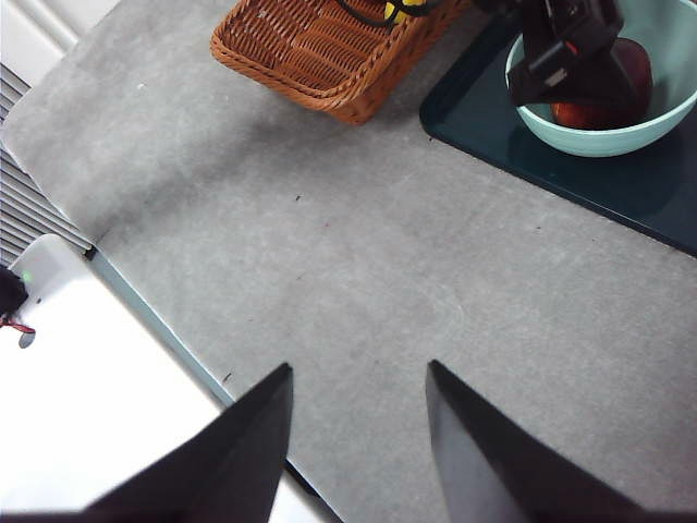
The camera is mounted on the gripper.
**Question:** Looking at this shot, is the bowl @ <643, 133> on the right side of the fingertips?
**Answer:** yes

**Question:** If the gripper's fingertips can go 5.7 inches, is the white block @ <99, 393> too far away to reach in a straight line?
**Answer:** yes

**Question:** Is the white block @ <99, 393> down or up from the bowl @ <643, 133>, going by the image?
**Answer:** down

